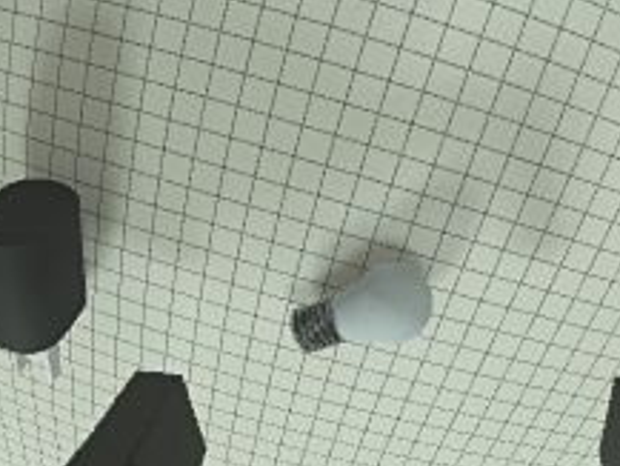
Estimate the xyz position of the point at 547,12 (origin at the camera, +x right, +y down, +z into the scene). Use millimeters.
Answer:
(56, -54, 137)

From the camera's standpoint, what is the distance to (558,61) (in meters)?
0.14

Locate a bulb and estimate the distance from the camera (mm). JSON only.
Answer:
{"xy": [367, 310], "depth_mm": 161}

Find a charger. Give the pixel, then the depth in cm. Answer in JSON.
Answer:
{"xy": [30, 267], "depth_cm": 15.4}

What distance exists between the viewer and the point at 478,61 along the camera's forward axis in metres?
0.15

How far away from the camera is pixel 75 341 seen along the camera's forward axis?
21.0cm

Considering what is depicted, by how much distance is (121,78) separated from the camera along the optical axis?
0.16 m

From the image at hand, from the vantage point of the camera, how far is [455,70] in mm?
148

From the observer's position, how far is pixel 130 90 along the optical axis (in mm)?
164

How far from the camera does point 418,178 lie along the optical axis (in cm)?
16.3

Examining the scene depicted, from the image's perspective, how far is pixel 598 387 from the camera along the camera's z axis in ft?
0.61
